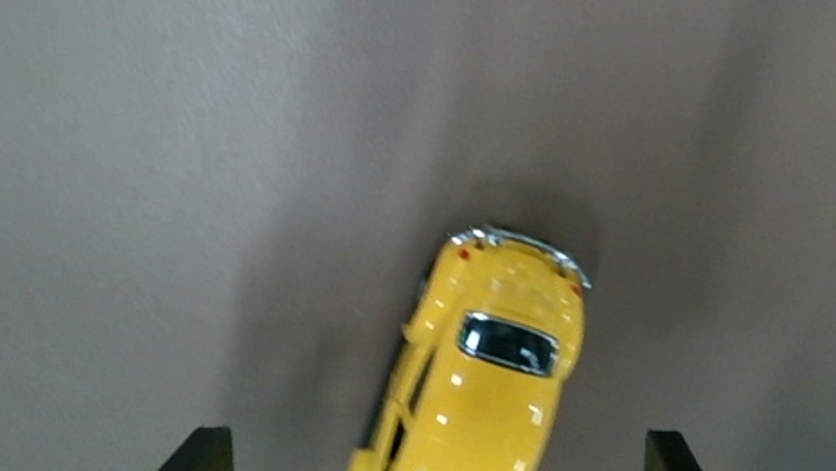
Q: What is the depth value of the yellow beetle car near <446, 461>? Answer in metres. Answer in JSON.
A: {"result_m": 0.178}
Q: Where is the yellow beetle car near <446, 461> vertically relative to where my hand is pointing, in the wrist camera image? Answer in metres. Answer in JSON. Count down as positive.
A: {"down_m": 0.011}
